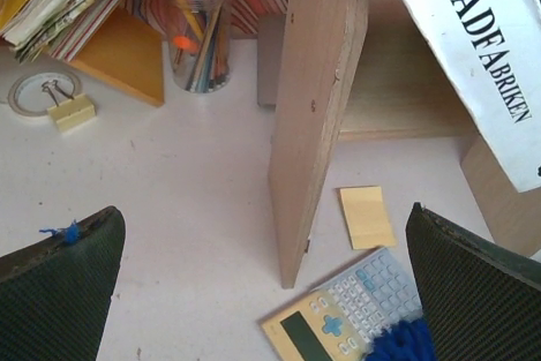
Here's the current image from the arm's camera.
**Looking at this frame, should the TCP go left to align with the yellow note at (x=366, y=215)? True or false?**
False

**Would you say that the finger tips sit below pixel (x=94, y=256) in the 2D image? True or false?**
False.

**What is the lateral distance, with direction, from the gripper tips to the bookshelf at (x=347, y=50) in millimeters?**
Should be 41 millimetres right.

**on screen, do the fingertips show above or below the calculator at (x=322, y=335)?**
In the frame, the fingertips are above the calculator at (x=322, y=335).

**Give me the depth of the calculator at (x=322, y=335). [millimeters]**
Around 431 millimetres.

